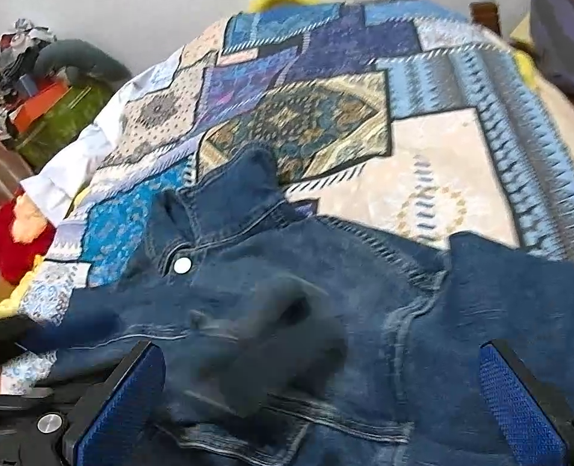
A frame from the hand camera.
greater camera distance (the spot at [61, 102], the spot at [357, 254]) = the spot at [61, 102]
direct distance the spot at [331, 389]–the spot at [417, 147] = 24.4 cm
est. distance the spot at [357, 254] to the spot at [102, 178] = 60.3 cm
